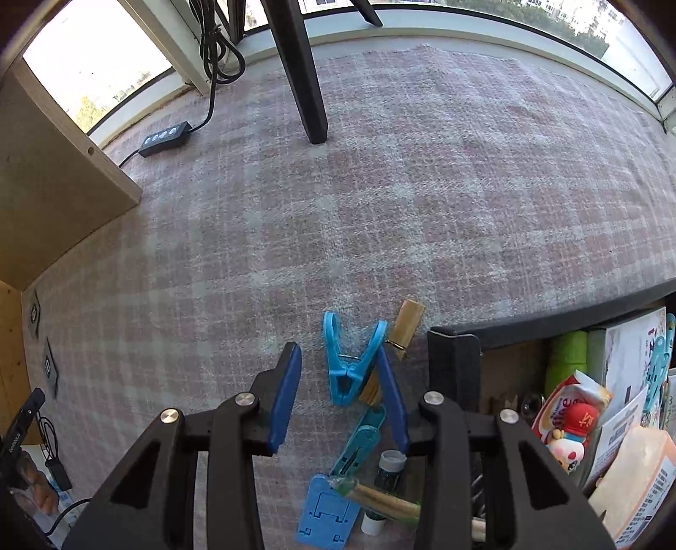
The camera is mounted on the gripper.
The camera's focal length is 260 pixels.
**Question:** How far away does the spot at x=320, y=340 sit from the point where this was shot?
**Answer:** 0.142 meters

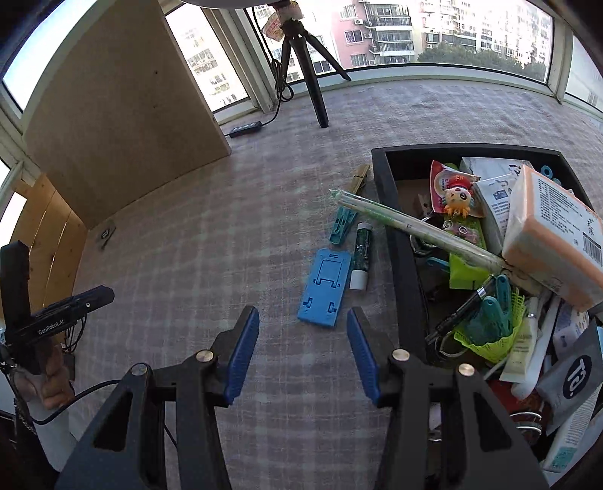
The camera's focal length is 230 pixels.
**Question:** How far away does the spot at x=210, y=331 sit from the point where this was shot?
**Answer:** 0.235 meters

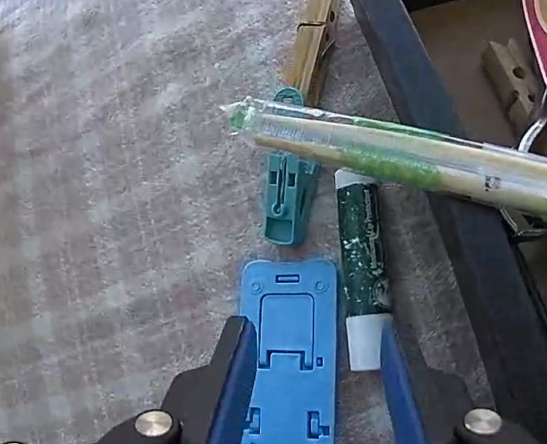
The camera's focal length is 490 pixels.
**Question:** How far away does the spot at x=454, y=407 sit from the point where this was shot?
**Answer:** 0.081 meters

